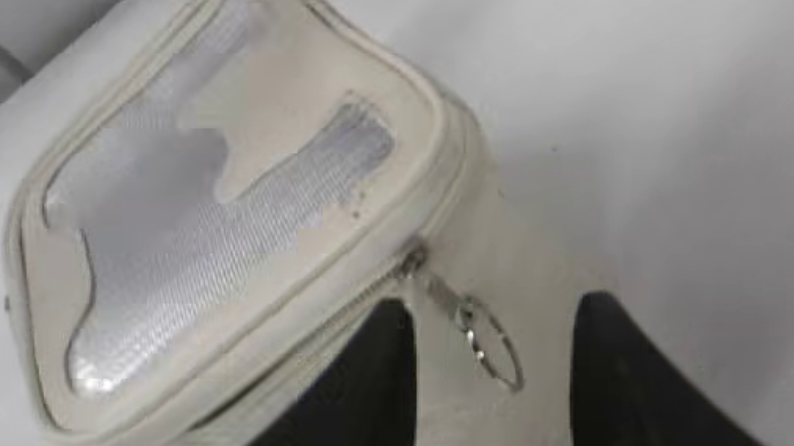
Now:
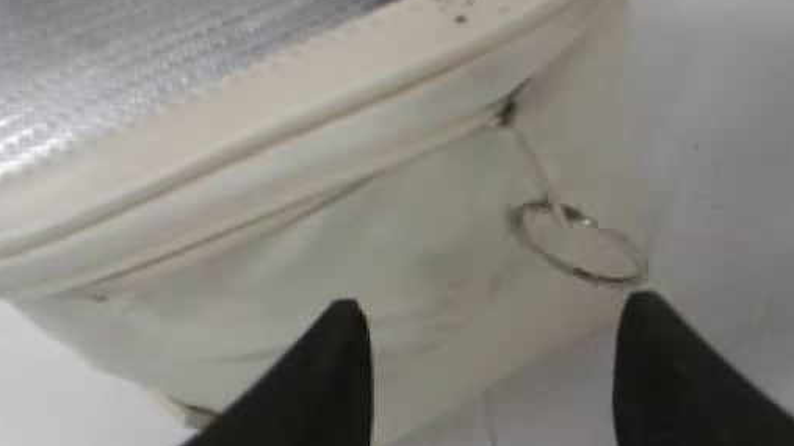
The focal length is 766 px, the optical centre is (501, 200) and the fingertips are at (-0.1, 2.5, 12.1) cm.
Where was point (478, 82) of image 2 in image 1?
[372, 250]
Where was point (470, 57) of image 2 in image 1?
[361, 236]
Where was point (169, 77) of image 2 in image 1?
[216, 283]
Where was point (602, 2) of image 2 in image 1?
[458, 176]
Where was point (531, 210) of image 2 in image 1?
[468, 319]
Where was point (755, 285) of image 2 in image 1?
[706, 334]
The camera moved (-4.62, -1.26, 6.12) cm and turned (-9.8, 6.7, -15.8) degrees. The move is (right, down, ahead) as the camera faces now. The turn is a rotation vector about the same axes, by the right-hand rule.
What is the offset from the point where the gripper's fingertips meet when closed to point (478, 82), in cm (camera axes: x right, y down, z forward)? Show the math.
Same point in image 1: (372, 250)
Lens distortion: small
Corrected for the turn = (372, 250) rotated by (9.8, -6.7, 15.8) degrees = (286, 69)
Parallax in x = 286 - 478 = -192 px
Pixels from centre = 286 - 501 = -215 px
Depth = (focal length × move right - pixels from centre × move ahead) / parallax = (766 × (-4.62) - (-215) × 6.12) / (-192) = (-3538.92 - (-1315.8)) / (-192) = -2223.12 / (-192) = 11.6 cm
Right of the camera = (x - centre x) × depth / focal length = (478 - 501) × 11.6 / 766 = -0.3 cm
Down from the camera = (y - centre y) × depth / focal length = (82 - 200) × 11.6 / 766 = -1.8 cm
From the fingertips = (right, down, depth) - fingertips = (-0.3, -1.8, 11.6) - (-0.1, 2.5, 12.1) = (-0.2, -4.3, -0.5) cm
Between the fingers? no
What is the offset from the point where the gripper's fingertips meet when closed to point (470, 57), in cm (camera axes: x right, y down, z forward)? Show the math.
Same point in image 1: (361, 236)
Lens distortion: small
Corrected for the turn = (361, 236) rotated by (9.8, -6.7, 15.8) degrees = (278, 51)
Parallax in x = 278 - 470 = -192 px
Pixels from centre = 278 - 501 = -223 px
Depth = (focal length × move right - pixels from centre × move ahead) / parallax = (766 × (-4.62) - (-223) × 6.12) / (-192) = (-3538.92 - (-1364.76)) / (-192) = -2174.16 / (-192) = 11.3 cm
Right of the camera = (x - centre x) × depth / focal length = (470 - 501) × 11.3 / 766 = -0.5 cm
Down from the camera = (y - centre y) × depth / focal length = (57 - 200) × 11.3 / 766 = -2.1 cm
From the fingertips = (right, down, depth) - fingertips = (-0.5, -2.1, 11.3) - (-0.1, 2.5, 12.1) = (-0.4, -4.6, -0.8) cm
Between the fingers? no
